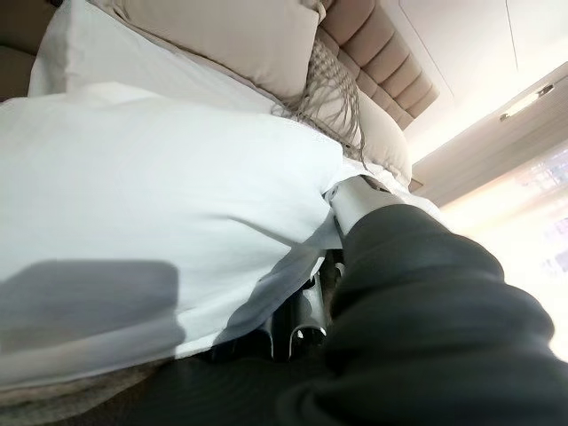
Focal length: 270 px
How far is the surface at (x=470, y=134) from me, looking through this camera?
The camera is 2.33 m from the surface at (x=470, y=134).
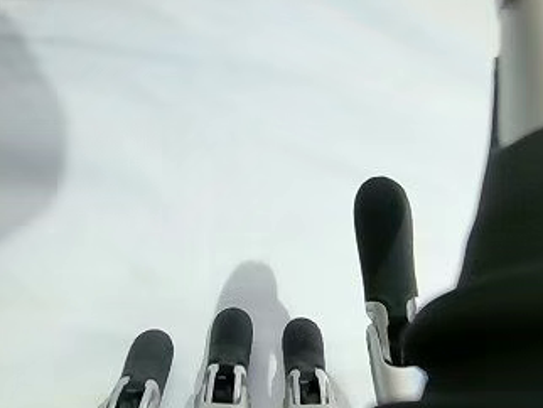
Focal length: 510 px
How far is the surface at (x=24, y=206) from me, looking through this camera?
The camera is 0.17 m from the surface at (x=24, y=206).
